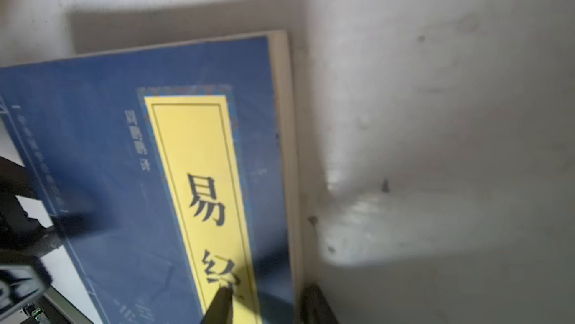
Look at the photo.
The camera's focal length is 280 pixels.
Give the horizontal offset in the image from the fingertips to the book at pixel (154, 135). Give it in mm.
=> left 34 mm
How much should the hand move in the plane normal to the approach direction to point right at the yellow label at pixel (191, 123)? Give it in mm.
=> left 20 mm / up 56 mm
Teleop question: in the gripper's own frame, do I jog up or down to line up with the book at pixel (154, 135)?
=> up
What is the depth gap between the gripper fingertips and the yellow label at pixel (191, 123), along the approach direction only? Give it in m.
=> around 0.009 m
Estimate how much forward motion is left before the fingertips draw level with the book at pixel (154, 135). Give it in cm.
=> around 1.6 cm
